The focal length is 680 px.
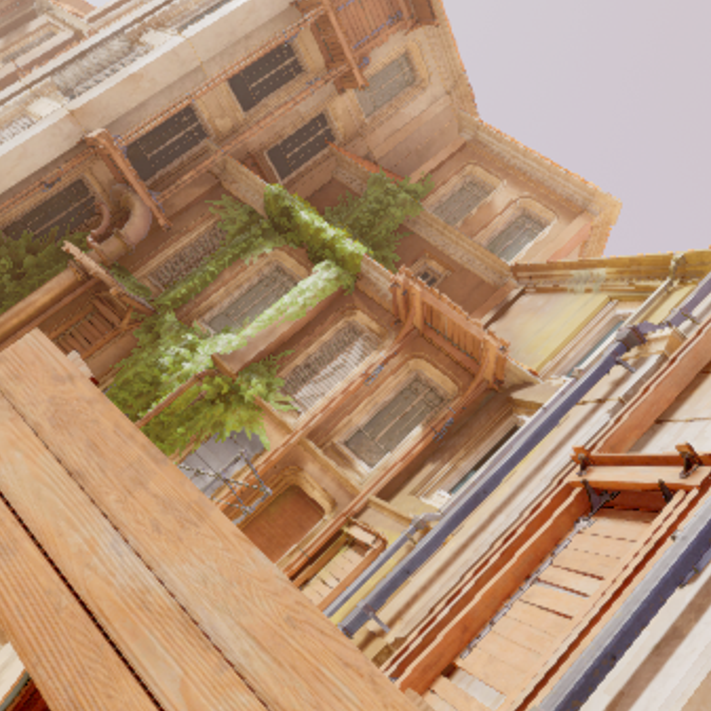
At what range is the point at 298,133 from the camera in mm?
23064

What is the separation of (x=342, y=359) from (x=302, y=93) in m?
8.69

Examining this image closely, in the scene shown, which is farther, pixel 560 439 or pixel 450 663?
pixel 560 439

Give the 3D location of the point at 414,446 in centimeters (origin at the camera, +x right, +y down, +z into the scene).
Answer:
(134, 206, 1479)

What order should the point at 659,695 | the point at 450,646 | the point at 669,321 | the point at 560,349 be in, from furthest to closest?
the point at 560,349 → the point at 669,321 → the point at 450,646 → the point at 659,695

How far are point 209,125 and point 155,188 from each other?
257 centimetres

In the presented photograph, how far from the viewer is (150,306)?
57.7 feet

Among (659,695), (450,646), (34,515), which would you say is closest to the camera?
(34,515)

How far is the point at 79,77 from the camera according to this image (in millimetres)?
20835

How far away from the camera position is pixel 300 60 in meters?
22.6

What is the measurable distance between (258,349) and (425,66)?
13600 mm

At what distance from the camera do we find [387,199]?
71.6 feet

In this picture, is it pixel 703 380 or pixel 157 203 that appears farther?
pixel 157 203

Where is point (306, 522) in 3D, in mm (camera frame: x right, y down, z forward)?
(-1053, 3745, 14699)

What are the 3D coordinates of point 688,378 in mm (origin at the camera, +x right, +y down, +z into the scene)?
(3189, 240, 6311)

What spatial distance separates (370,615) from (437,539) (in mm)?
911

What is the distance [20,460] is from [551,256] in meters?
19.8

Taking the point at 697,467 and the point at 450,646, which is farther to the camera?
the point at 450,646

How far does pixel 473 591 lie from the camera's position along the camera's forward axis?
531 cm

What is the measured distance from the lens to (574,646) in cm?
390

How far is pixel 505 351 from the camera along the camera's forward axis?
14221 millimetres

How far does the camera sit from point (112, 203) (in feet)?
65.7

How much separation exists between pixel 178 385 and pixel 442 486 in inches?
266
